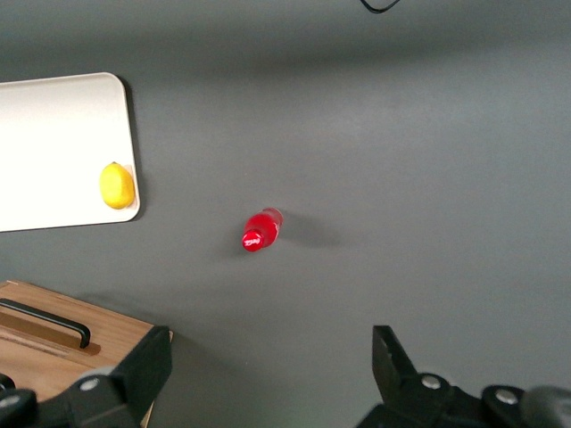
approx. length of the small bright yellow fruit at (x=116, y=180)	7.9 centimeters.
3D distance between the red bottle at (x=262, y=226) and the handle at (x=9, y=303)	43.6 centimeters.
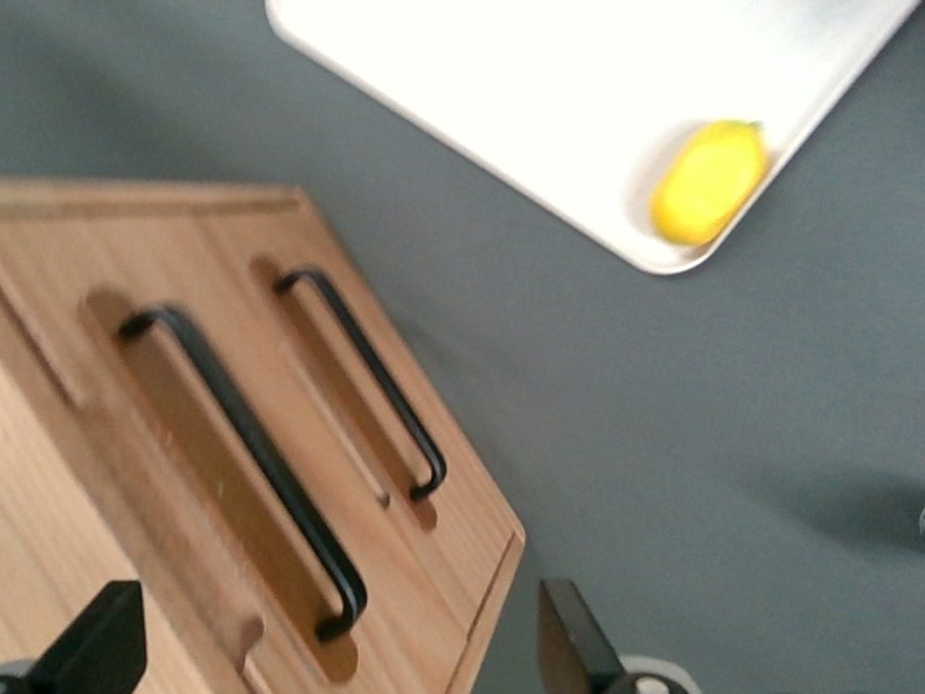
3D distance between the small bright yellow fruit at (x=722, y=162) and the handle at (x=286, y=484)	31.8 centimeters.
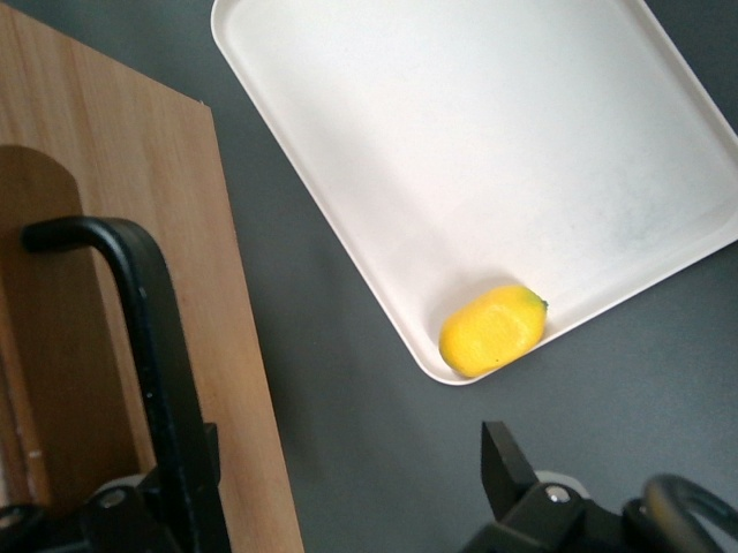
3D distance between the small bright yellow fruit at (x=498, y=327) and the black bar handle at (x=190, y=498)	24.0 centimeters.
